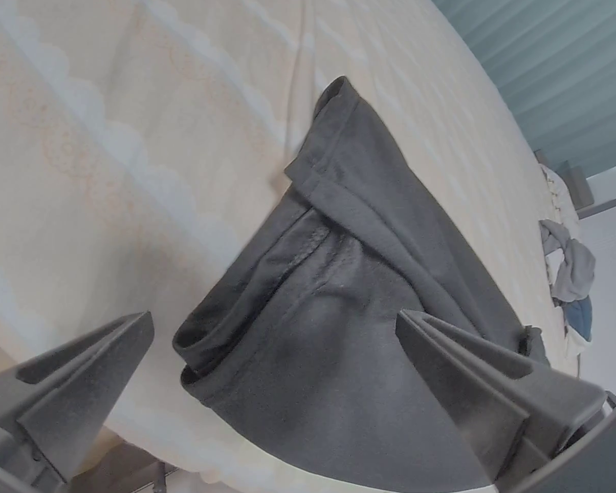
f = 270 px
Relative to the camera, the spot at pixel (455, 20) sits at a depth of 987 mm.
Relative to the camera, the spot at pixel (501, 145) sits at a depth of 541 mm.
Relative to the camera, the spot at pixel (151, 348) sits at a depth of 88 mm.
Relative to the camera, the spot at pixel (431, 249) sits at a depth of 190 mm.
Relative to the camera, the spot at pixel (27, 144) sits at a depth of 62 mm.
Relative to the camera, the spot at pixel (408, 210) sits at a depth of 182 mm.
